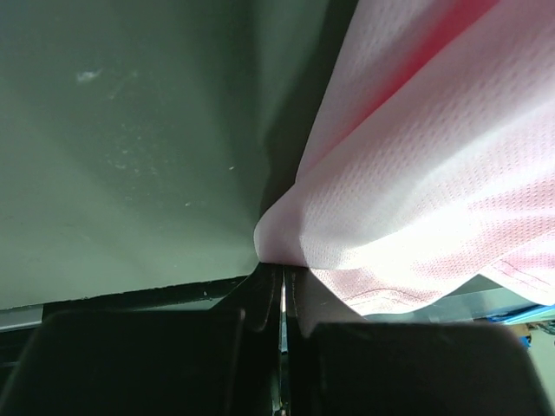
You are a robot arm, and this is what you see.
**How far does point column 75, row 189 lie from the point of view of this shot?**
8.9 cm

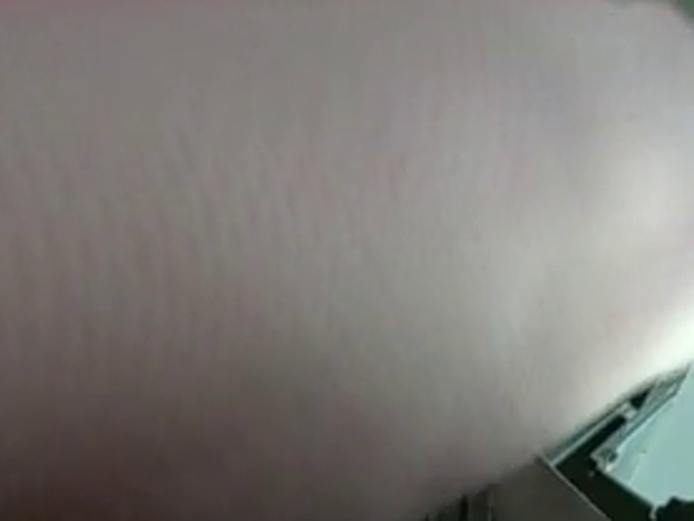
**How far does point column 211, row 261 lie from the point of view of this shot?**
7.4 cm

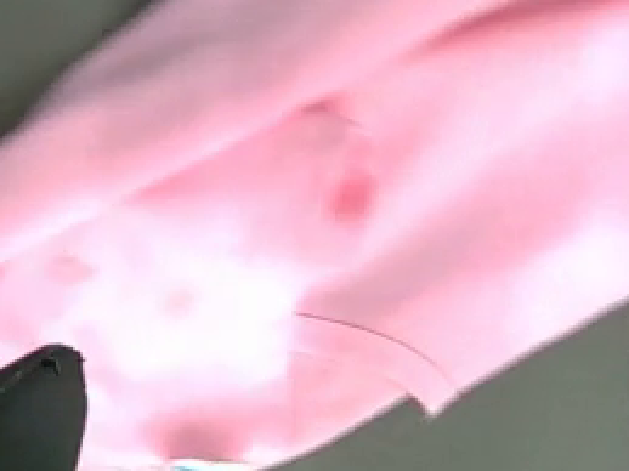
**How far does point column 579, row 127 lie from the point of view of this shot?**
34.3 cm

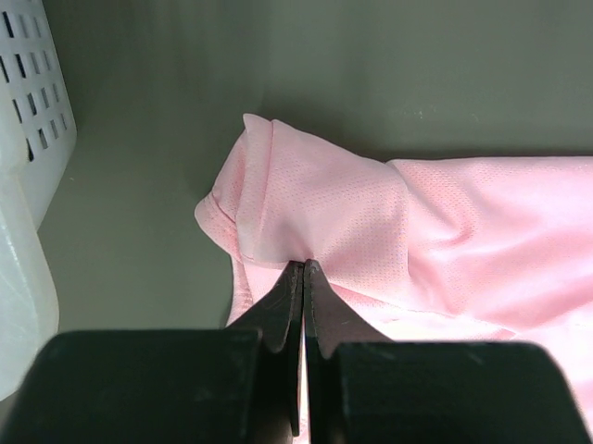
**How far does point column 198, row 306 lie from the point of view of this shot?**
20.7 cm

